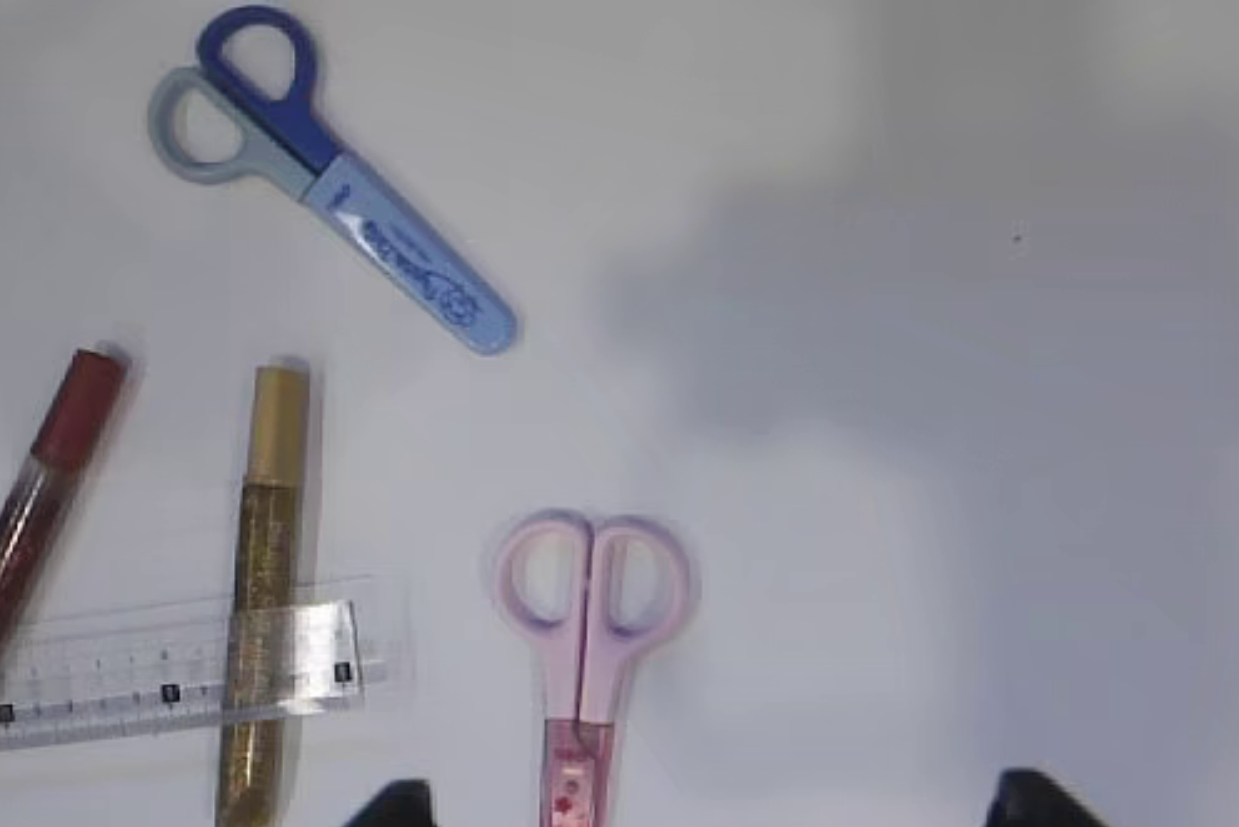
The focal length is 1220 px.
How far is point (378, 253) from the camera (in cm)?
33.3
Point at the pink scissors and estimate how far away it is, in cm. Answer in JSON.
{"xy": [585, 648], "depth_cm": 32.9}
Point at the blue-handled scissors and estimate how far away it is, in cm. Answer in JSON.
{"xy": [291, 148], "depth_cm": 34.0}
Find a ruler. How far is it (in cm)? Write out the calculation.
Location: (141, 673)
Edge pixels: (140, 610), (156, 732)
Apparent size = sqrt((156 - 140)^2 + (732 - 610)^2) = 123 px
True size ≈ 3.6 cm
Distance = focal length * true size / apparent size = 1220 * 3.6 / 123 = 35.7 cm
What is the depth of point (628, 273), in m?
0.33
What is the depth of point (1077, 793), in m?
0.31
